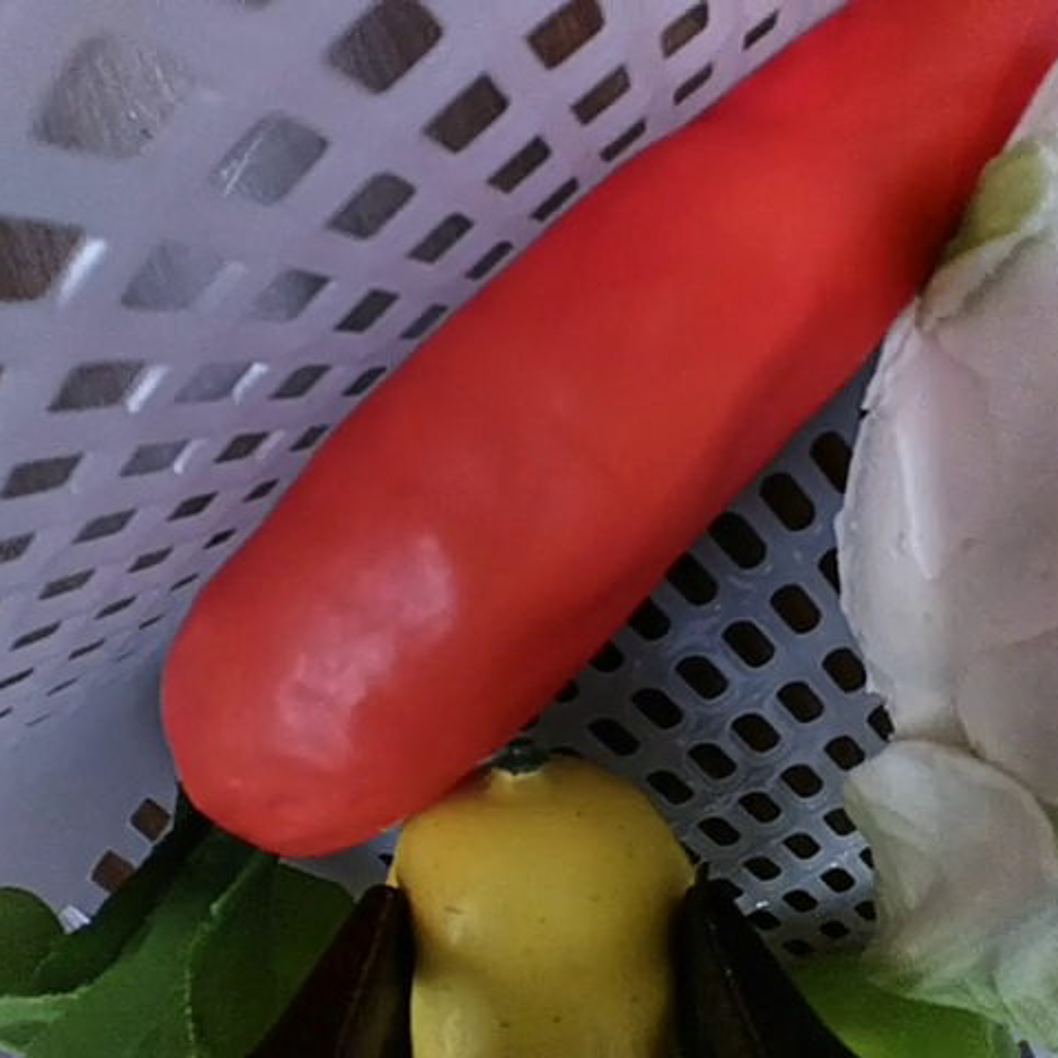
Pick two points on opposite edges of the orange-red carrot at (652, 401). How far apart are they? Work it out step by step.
Real size ≈ 3.3 cm
Endpoints: (511, 266), (740, 485)
Size in pixels = sqrt((740 - 511)^2 + (485 - 266)^2) = 317 px
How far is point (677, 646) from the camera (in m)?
0.117
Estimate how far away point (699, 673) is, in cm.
12.0
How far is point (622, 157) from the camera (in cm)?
7.6
